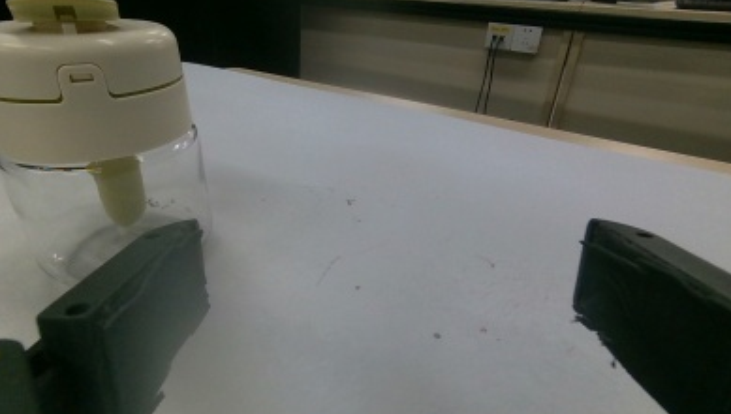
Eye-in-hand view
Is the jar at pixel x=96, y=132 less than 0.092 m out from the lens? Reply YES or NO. NO
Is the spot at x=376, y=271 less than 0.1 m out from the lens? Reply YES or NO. NO
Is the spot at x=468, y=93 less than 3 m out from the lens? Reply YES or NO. YES
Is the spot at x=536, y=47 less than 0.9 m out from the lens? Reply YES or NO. NO
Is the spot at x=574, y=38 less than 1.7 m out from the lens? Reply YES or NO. YES
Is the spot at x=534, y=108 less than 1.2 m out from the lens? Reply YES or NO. NO
